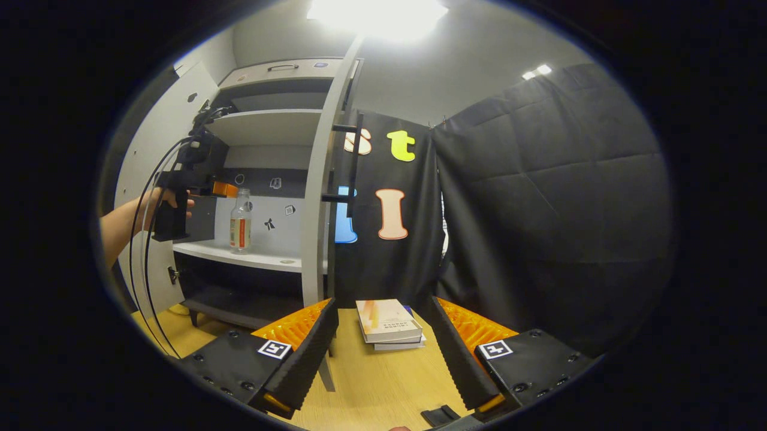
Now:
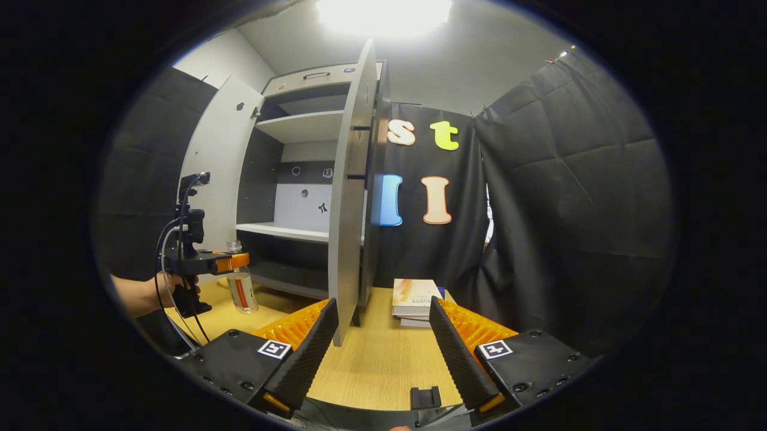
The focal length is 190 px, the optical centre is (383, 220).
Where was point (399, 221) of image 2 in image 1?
[354, 238]
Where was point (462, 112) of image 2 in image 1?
[420, 122]
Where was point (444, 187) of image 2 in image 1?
[400, 200]
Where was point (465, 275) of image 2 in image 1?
[423, 290]
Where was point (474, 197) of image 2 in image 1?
[430, 211]
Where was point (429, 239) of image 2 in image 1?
[385, 256]
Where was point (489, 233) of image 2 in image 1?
[445, 247]
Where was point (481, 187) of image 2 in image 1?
[436, 200]
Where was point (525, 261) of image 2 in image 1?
[488, 273]
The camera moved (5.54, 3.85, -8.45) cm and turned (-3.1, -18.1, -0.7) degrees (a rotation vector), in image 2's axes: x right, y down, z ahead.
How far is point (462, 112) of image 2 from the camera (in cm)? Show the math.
In image 1: (420, 122)
Lens distortion: too large to triangulate
Estimated depth ≈ 110.1 cm
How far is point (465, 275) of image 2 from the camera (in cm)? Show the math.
In image 1: (423, 290)
Lens distortion: too large to triangulate
Estimated depth ≈ 97.6 cm
